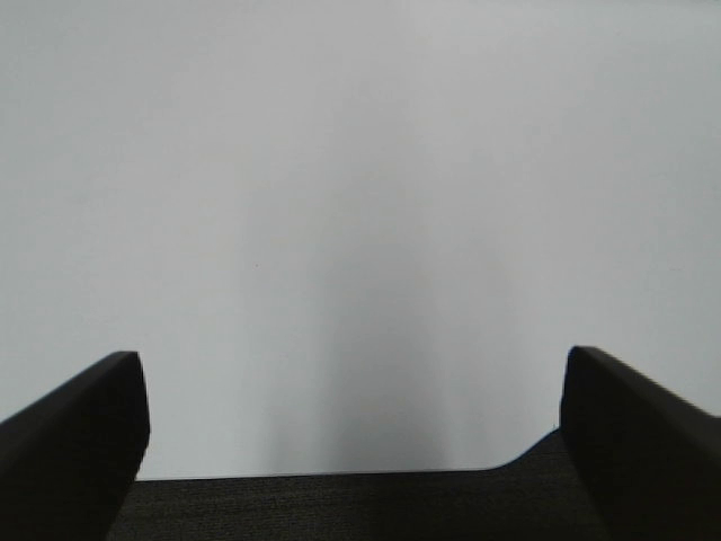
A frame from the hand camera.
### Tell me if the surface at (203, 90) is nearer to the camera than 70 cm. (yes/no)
yes

